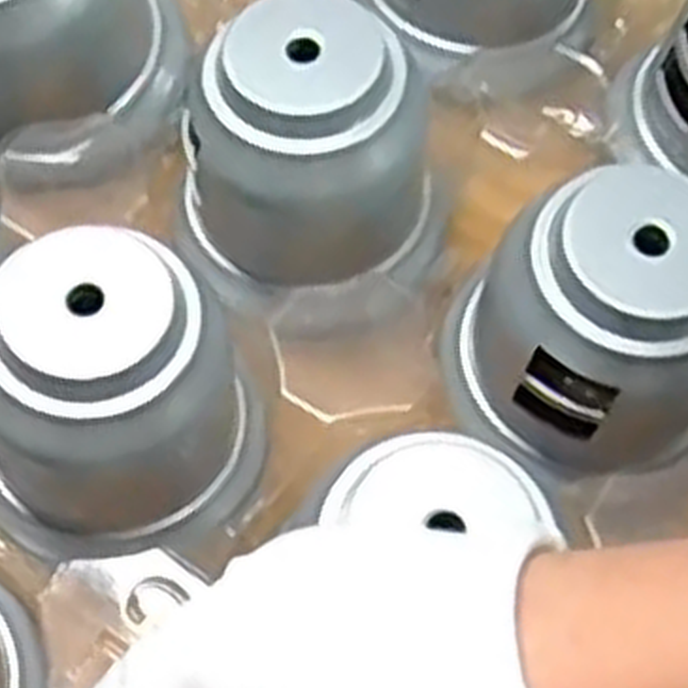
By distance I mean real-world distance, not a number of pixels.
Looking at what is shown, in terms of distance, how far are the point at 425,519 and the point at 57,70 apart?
216 mm

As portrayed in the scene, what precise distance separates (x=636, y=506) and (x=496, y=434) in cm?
5.0

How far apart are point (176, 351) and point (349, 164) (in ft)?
0.292

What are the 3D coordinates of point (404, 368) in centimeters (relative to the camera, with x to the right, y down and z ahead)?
(1.8, 0.7, 39.9)

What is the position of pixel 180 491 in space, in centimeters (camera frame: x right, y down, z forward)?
(-4.8, 4.3, 39.2)

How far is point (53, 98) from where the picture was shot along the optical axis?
45.4 cm

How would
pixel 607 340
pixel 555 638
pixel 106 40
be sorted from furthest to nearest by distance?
pixel 106 40 → pixel 607 340 → pixel 555 638

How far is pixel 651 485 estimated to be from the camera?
15.02 inches

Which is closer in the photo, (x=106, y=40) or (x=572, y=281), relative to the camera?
(x=572, y=281)

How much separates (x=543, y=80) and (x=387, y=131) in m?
0.091

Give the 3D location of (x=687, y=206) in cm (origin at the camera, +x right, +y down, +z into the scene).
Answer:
(9.2, -3.7, 37.0)

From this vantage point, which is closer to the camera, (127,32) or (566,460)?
(566,460)

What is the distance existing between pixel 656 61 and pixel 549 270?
0.133 metres

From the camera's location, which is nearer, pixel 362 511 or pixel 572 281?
pixel 362 511

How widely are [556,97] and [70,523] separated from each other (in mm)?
223

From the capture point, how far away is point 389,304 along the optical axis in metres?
0.405

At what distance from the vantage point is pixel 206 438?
38.7cm

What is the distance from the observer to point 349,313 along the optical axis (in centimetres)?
40.5

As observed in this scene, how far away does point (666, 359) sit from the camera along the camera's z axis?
14.09 inches

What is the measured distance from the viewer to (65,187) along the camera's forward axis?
1.521 feet

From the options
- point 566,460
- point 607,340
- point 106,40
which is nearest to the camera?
point 607,340

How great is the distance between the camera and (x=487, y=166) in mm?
472

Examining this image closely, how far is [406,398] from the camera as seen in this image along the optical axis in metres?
0.395
